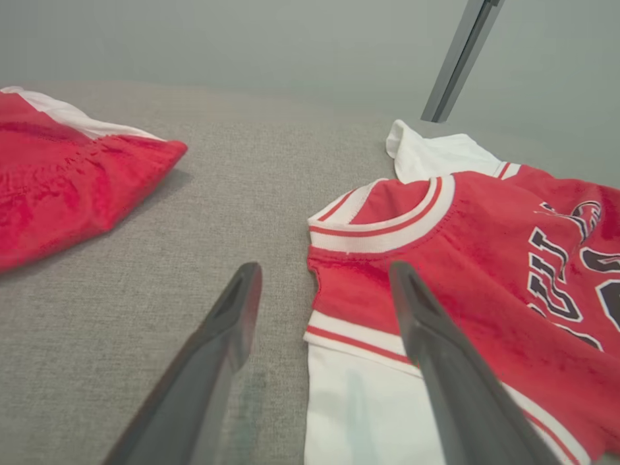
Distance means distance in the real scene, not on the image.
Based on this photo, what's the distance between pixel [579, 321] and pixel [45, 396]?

Around 30.2 centimeters.

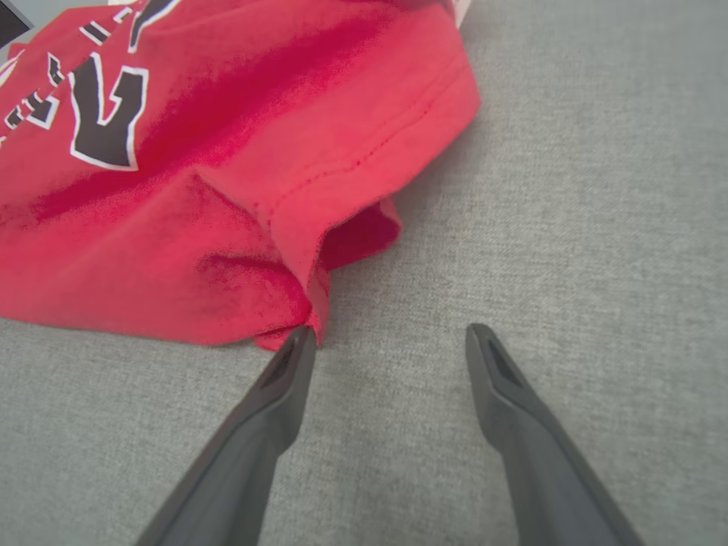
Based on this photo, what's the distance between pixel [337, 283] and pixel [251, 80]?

Around 8.1 centimeters.

